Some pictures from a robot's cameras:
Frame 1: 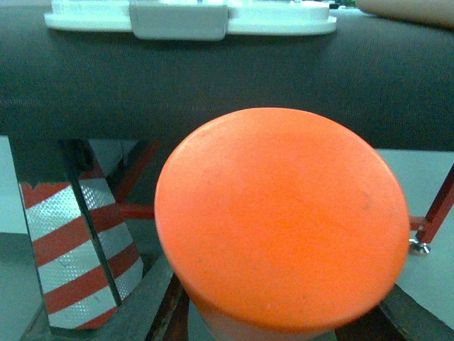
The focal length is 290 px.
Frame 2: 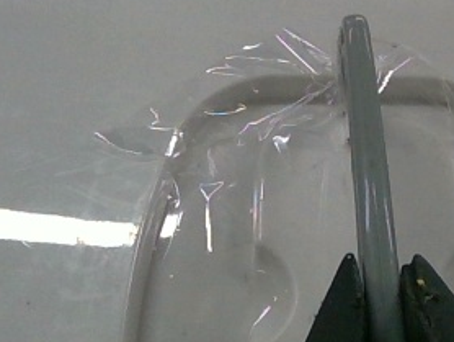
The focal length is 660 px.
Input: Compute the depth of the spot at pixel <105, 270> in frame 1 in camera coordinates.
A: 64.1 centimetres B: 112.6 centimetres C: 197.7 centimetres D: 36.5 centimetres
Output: A: 64.1 centimetres
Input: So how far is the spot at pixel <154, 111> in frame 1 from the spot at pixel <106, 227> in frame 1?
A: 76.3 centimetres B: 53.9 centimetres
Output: B: 53.9 centimetres
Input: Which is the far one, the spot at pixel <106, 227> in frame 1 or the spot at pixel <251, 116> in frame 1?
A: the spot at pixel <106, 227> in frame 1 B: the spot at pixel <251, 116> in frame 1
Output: A: the spot at pixel <106, 227> in frame 1
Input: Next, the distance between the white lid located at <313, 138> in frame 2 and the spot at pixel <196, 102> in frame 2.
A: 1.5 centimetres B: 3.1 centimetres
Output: B: 3.1 centimetres
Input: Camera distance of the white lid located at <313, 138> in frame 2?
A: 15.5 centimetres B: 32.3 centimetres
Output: A: 15.5 centimetres
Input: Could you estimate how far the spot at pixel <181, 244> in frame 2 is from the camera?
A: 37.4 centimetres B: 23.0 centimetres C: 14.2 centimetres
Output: C: 14.2 centimetres
